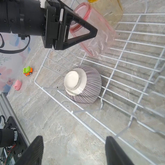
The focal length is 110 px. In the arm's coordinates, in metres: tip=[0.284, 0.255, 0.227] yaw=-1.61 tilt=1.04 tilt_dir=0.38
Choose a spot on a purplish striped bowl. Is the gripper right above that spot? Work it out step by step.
Purplish striped bowl: pixel (83, 84)
Spot straight below the gripper: (127, 137)
Gap right in the picture ≈ -0.064 m
Gap up in the picture ≈ 0.109 m
Picture right, in the arm's axes = (cos(yaw), sin(yaw)) = (cos(-1.61), sin(-1.61)) = (-0.039, -0.999)
Picture up, in the arm's axes = (-sin(yaw), cos(yaw)) = (0.999, -0.039)
Move = gap right * picture right + gap up * picture up = -0.064 * (-0.039, -0.999) + 0.109 * (0.999, -0.039) = (0.111, 0.060) m
Target = tip + move = (0.284, 0.255) + (0.111, 0.060) = (0.395, 0.315) m
Distance to move = sqrt(0.111^2 + 0.060^2) = 0.126 m
Lined up (within 0.02 m)? 0.126 >= 0.02, so no
